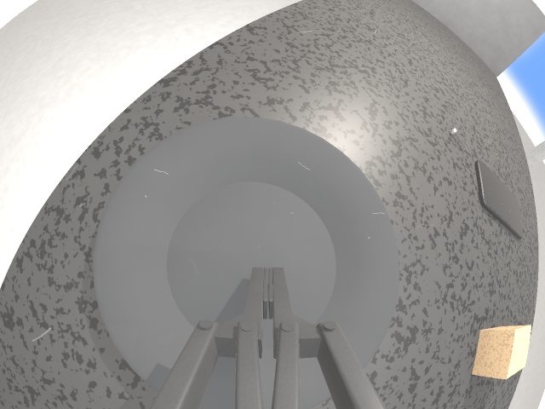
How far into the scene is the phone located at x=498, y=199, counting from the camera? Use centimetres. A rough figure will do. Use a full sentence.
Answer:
The depth at the phone located at x=498, y=199 is 21 cm.
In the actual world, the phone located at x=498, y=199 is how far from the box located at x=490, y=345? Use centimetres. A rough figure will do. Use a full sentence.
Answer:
The vector from the phone located at x=498, y=199 to the box located at x=490, y=345 has a length of 19 cm.
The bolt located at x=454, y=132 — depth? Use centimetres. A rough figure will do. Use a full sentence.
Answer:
The photo places the bolt located at x=454, y=132 at a depth of 23 cm.
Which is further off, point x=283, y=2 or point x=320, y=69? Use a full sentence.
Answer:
Measured from the camera, the farther of point x=283, y=2 and point x=320, y=69 is point x=283, y=2.
